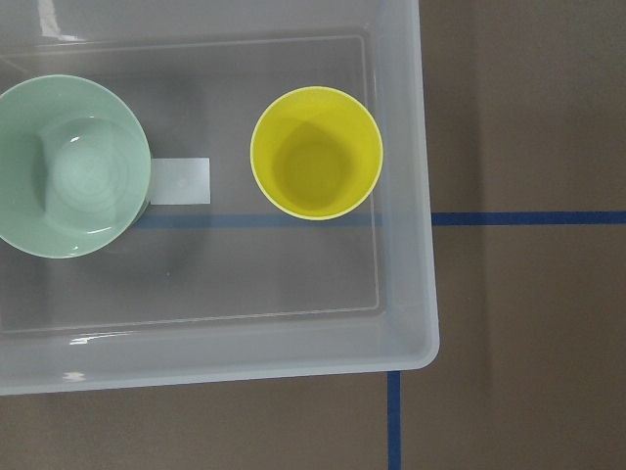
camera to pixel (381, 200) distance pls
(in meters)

0.341 meters

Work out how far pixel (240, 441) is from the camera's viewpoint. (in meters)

0.343 meters

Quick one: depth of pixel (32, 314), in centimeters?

34.0 centimeters

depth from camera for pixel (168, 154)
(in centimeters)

34.1 centimeters

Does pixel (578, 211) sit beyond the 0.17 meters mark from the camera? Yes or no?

Yes

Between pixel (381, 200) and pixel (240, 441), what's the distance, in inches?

8.3 inches

